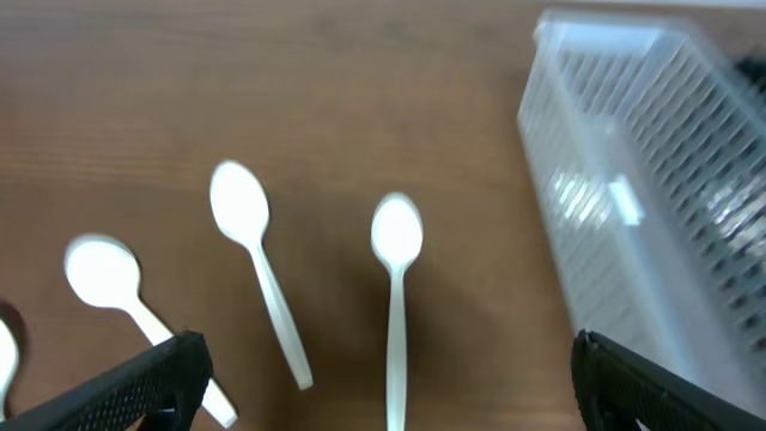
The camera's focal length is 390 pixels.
To put the white utensil at (x=237, y=195) where the white basket at (x=642, y=125) is, should it go right or left in the photo?
A: right
B: left
A

In the picture, would the white spoon at (x=102, y=269) be moved right or left to get to the white utensil at (x=237, y=195)?
A: right
B: left
A

To be placed on the white utensil at (x=237, y=195), does the white basket at (x=642, y=125) have to go down or up in the frame?
A: down
B: up
A

Which way does the white spoon at (x=102, y=269) have to go in the picture to reach the white utensil at (x=237, y=195)? Up or down?
A: up
B: down
A

